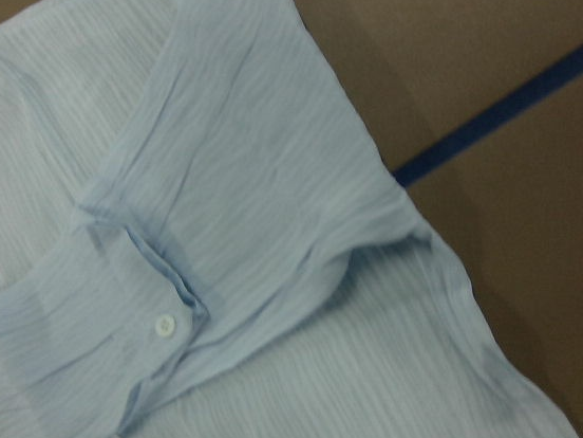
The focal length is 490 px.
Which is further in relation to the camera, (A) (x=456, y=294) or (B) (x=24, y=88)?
(B) (x=24, y=88)

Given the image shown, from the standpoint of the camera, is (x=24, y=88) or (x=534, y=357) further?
(x=24, y=88)

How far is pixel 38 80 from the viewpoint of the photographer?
27.8 centimetres

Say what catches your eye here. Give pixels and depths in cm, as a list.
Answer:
- buttoned cuff (153, 311): 26.1 cm

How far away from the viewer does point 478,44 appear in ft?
0.648

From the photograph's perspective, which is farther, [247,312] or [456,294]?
[247,312]

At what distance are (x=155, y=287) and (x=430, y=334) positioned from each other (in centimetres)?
14.1

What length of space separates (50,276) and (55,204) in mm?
43

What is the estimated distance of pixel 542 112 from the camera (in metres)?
0.192

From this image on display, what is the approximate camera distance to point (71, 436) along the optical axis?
29.2 cm

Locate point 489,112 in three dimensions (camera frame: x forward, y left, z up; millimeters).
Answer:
(198, -80, 43)

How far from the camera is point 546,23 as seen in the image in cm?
18.9

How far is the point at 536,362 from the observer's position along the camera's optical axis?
19.8 cm

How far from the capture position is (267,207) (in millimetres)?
232

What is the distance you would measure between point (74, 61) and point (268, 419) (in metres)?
0.218

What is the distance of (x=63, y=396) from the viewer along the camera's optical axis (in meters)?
0.291

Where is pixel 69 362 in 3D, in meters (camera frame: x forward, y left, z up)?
(0.288, 0.131, -0.085)
